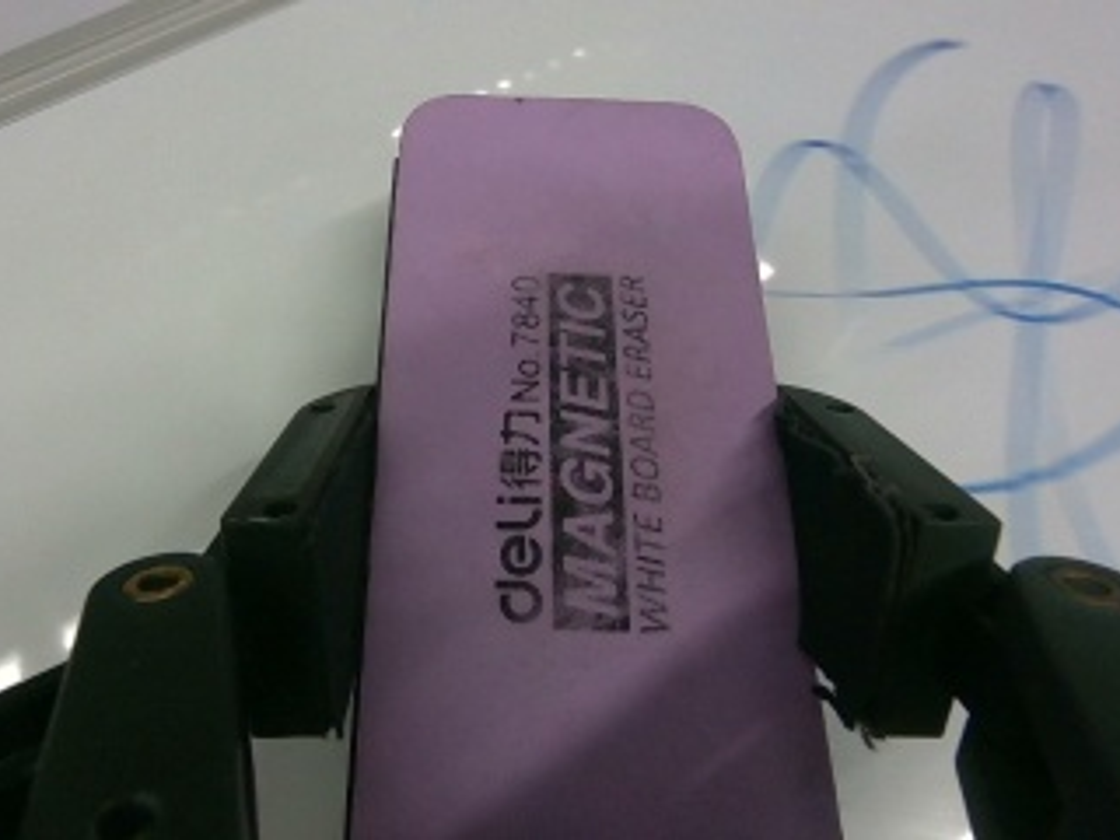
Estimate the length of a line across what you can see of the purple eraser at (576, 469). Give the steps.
Actual size: about 4.5 cm
Opposite edges: (379, 469), (778, 469)
Apparent size = 778 - 379 = 399 px
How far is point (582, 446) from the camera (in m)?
0.09
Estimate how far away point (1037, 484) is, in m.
0.12
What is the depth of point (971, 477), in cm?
12.3
